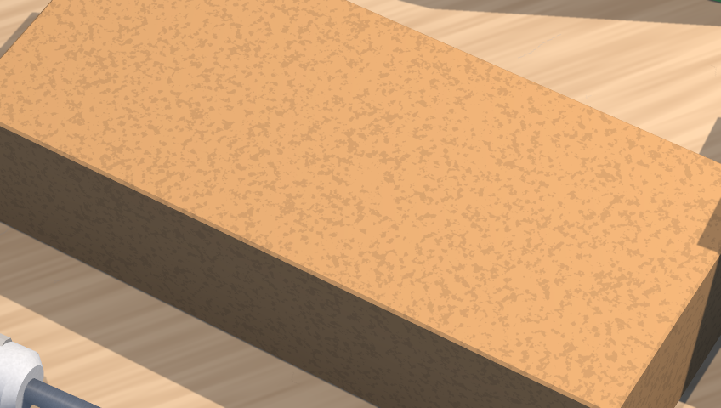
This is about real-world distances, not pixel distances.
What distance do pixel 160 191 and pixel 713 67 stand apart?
7.36 inches

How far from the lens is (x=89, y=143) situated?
0.764m

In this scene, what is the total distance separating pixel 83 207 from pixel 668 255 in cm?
16.4

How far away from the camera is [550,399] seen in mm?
716

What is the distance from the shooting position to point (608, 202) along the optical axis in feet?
2.454

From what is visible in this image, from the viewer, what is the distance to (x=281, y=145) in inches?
30.02

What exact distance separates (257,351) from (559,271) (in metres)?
0.097

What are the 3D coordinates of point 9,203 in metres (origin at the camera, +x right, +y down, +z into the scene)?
(-0.101, 0.000, 0.799)

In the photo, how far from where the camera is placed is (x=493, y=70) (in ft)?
2.550

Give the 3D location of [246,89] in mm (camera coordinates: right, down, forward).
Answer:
(-32, -32, 775)

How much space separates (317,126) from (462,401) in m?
0.087

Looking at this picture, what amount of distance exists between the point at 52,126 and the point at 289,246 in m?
0.079

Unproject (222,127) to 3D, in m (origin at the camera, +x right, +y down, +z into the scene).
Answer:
(-0.038, -0.021, 0.767)

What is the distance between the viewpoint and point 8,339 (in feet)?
2.498

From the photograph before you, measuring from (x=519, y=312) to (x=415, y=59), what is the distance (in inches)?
3.60

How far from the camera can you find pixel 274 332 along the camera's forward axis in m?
0.770

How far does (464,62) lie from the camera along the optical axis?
2.557ft

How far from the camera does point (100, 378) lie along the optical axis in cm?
77.6
